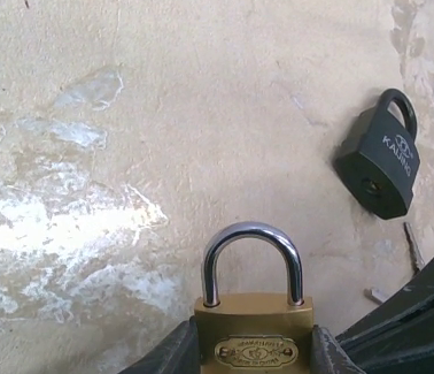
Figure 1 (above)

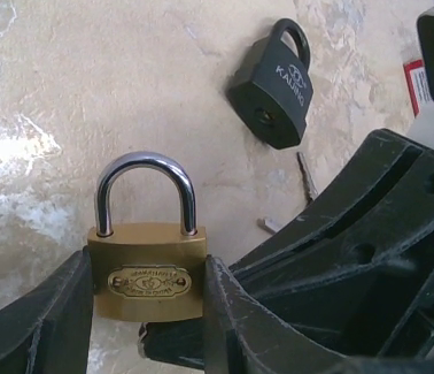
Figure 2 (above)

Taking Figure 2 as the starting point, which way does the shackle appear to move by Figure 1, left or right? right
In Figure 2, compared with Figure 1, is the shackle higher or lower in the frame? higher
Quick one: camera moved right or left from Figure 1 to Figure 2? right
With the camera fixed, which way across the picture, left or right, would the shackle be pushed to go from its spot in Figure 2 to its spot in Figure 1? right
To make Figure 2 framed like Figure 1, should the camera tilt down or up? up
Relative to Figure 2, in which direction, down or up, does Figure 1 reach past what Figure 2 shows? up
